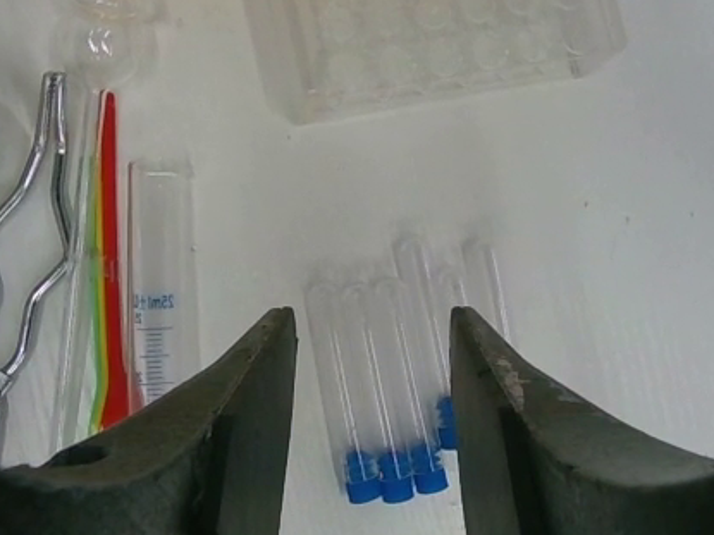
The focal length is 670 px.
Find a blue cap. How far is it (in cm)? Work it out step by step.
Location: (394, 465)
Edges: (393, 453), (398, 503)
Apparent size = √((398 − 393)² + (503 − 453)²) = 50 px
Physical size ≈ 1.8 cm
Distance from the camera = focal length × physical size ÷ apparent size = 670 × 1.8 ÷ 50 = 24.1 cm
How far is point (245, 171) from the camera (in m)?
0.266
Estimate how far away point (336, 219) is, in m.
0.271
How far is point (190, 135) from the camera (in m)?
0.263
